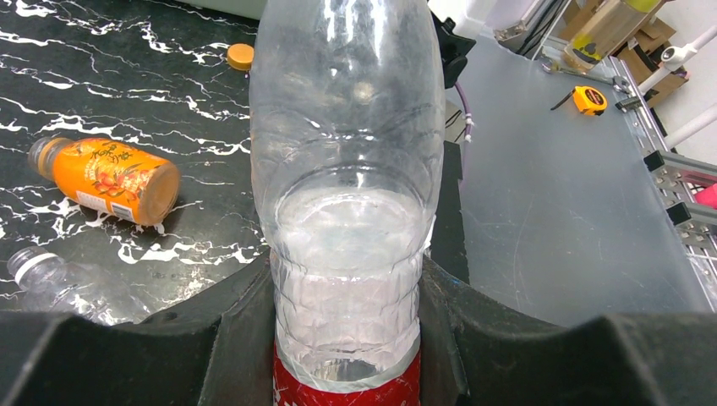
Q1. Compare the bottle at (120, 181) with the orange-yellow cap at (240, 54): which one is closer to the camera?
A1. The bottle is nearer.

